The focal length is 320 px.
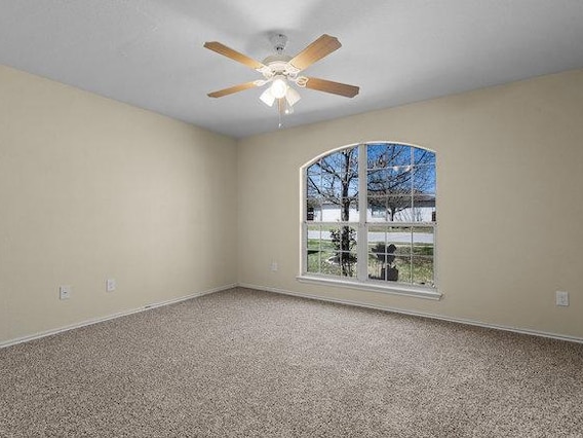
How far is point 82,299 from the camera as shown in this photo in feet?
10.7

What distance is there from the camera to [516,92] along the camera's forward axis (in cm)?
306

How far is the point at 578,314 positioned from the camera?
2.81 metres

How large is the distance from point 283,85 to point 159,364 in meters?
2.26

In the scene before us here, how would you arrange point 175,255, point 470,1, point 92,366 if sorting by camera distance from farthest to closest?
point 175,255, point 92,366, point 470,1

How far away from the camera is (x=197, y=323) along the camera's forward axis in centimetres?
333

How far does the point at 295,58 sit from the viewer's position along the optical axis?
2078 mm

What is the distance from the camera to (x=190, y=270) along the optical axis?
14.5 feet

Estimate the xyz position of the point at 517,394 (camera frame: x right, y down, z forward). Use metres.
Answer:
(1.40, 1.08, 1.99)

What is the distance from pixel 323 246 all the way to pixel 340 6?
305cm

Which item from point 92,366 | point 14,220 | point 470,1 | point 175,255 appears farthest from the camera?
point 175,255

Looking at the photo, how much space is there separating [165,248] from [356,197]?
255 centimetres

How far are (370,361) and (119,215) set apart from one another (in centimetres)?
299

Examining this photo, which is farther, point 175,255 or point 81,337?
point 175,255

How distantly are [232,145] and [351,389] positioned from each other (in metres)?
3.98

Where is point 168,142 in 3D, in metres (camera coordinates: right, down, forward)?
(-1.57, -0.98, 4.14)

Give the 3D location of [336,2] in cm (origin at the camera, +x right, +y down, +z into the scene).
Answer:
(27, -130, 194)

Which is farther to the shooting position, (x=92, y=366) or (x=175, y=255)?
(x=175, y=255)

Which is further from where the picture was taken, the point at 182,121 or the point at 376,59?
the point at 182,121

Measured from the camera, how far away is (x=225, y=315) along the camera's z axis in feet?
11.8

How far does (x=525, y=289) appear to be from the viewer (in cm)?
303

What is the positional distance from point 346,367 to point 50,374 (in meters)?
2.06

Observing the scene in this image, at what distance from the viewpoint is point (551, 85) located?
291cm
